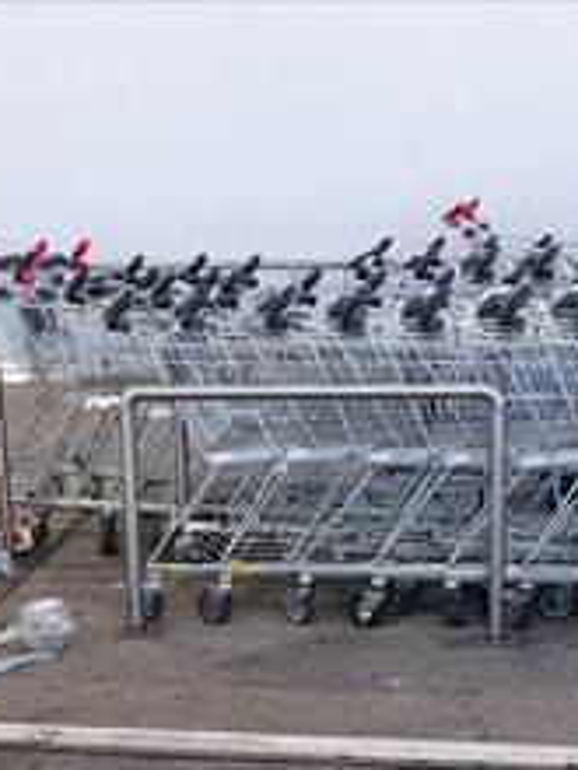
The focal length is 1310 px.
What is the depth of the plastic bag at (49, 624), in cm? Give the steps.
Endpoints: (12, 624), (78, 624)
Real span ~ 22.0 cm
Span in pixels = 78 - 12 = 66 px
Depth = focal length * real span / span in pixels = 1310 * 22.0 / 66 = 436.7 cm
